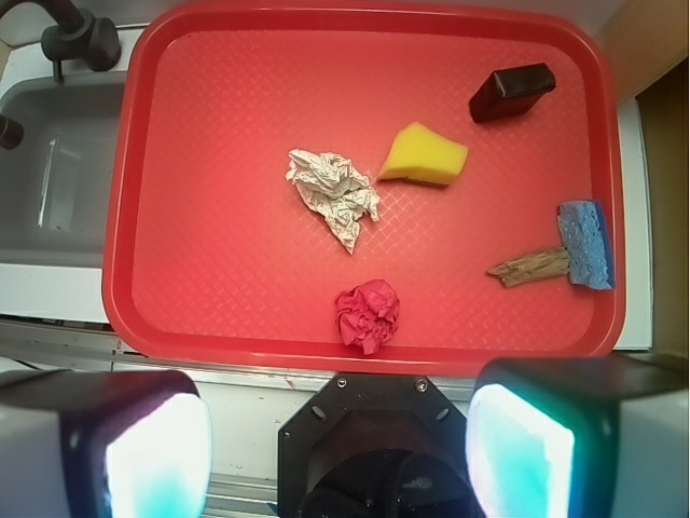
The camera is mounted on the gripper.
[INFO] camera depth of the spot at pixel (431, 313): 27.4 centimetres.
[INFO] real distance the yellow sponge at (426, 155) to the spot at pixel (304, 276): 12.9 centimetres.
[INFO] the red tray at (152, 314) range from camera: 28.3 centimetres.
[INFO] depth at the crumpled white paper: 26.7 centimetres.
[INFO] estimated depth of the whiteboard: Not visible.
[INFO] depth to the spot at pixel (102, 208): 31.2 centimetres.
